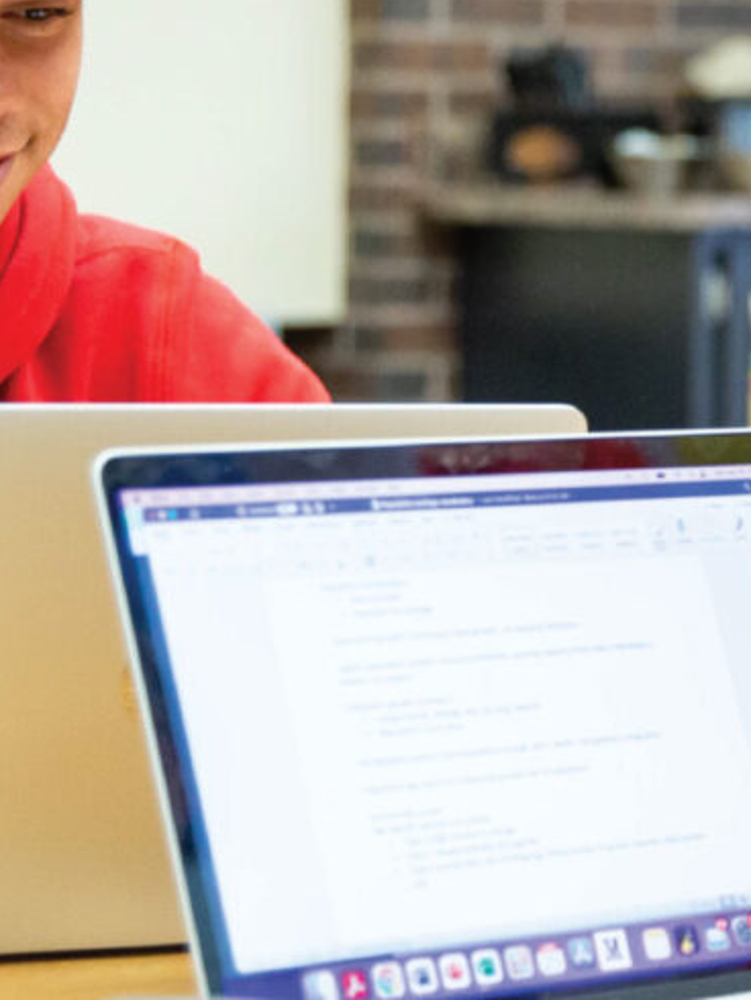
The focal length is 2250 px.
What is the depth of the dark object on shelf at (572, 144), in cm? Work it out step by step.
Opposite edges: (489, 126), (657, 129)
Physical size ~ 30.6 cm
Apparent size = sqrt((657 - 489)**2 + (129 - 126)**2) = 168 px
Distance = focal length * physical size / apparent size = 2250 * 30.6 / 168 = 409.8 cm
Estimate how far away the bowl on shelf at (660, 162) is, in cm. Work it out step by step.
Opposite edges: (609, 156), (699, 156)
Physical size ~ 15.9 cm
Apparent size = 699 - 609 = 90 px
Distance = focal length * physical size / apparent size = 2250 * 15.9 / 90 = 397.5 cm
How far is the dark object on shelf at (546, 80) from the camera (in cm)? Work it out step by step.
Opposite edges: (503, 76), (590, 76)
Physical size ~ 15.7 cm
Apparent size = 590 - 503 = 87 px
Distance = focal length * physical size / apparent size = 2250 * 15.7 / 87 = 406.0 cm
